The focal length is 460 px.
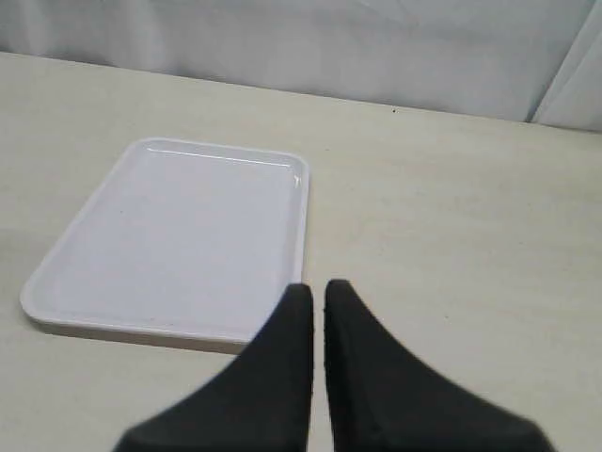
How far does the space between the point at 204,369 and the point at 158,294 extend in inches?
2.90

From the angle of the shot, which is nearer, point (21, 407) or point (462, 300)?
point (21, 407)

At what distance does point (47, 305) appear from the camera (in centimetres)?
32.8

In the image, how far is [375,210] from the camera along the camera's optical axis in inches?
17.89

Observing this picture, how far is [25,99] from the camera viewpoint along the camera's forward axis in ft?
1.89

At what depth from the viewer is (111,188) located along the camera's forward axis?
0.44 meters

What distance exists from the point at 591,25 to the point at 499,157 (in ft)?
0.59

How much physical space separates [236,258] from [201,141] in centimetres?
19.9

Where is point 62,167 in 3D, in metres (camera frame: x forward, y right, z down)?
(0.468, -0.237, -0.041)

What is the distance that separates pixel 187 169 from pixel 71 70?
0.31 meters

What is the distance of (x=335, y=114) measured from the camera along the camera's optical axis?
0.63 metres

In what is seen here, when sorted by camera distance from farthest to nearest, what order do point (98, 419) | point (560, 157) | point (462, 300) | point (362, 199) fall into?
point (560, 157) → point (362, 199) → point (462, 300) → point (98, 419)

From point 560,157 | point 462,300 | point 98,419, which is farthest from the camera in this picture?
point 560,157

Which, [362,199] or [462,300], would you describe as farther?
[362,199]

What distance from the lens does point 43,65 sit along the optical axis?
2.189 ft

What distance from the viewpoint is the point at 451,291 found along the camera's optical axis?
374mm

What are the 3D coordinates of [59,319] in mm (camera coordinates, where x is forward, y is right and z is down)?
(314, -161, 75)

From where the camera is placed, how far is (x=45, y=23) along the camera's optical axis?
0.66 meters

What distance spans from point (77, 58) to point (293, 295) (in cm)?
71.1

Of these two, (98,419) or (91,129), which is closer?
(98,419)

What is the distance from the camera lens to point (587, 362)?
0.33m

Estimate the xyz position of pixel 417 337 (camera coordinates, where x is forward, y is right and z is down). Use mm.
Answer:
(334, 84, 93)

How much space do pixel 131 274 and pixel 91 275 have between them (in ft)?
0.09
